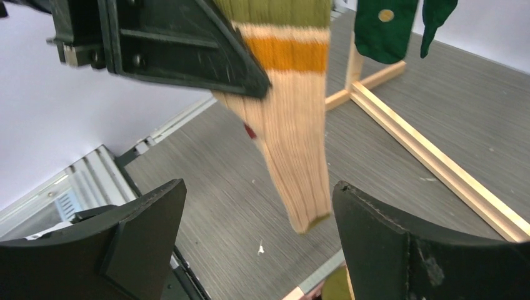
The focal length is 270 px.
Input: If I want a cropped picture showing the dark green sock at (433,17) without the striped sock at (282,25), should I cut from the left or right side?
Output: left
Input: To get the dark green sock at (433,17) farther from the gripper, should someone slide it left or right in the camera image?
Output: right
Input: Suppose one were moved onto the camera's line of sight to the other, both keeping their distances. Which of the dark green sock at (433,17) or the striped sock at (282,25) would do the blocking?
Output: the striped sock
